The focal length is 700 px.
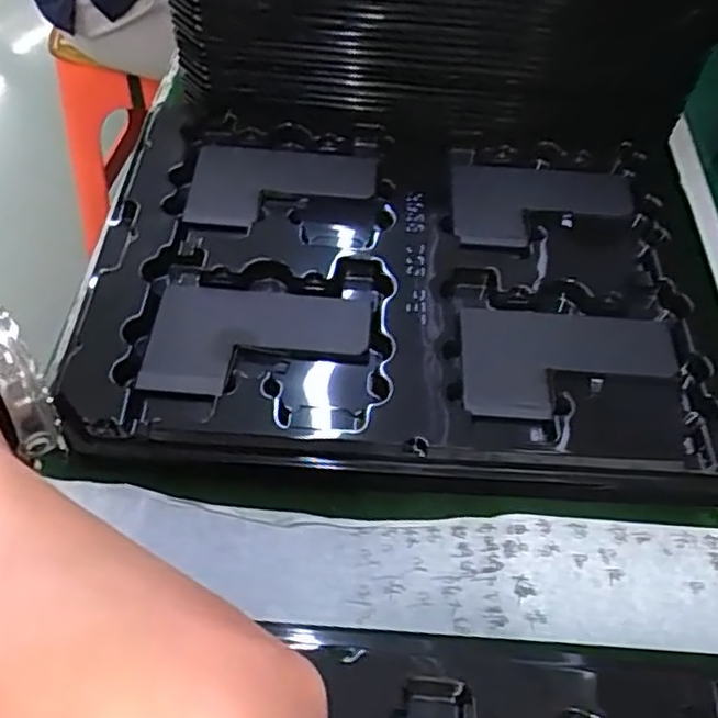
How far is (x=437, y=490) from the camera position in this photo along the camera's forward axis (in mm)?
296

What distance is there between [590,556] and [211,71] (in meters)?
0.329

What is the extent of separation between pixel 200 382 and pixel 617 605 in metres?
0.188

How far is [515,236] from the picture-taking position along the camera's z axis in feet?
1.169

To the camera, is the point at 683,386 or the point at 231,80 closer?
the point at 683,386

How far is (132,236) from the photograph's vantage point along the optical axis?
1.098 ft

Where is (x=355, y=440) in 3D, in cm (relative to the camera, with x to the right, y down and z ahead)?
(-0.2, 3.2, 27.8)

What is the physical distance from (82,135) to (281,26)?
0.800 meters

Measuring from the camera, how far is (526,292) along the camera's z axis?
0.329 m

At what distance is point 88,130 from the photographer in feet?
3.485

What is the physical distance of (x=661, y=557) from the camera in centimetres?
28.4

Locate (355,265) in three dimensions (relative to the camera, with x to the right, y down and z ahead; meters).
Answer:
(-0.002, -0.045, 0.334)

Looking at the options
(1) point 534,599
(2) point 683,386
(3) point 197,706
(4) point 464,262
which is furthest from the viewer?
(4) point 464,262

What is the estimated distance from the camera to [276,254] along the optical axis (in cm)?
33.2

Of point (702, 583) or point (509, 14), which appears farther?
point (509, 14)

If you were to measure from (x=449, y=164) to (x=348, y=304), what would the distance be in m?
0.118

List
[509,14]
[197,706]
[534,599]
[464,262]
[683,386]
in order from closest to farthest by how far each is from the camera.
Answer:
1. [197,706]
2. [534,599]
3. [683,386]
4. [464,262]
5. [509,14]

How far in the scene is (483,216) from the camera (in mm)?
362

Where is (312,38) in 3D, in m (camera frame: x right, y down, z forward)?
(-0.026, -0.176, 0.387)

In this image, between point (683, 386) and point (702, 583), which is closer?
point (702, 583)

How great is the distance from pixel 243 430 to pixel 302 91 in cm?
22.9

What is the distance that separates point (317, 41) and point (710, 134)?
0.783 ft

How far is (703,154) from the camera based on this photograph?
0.434 m
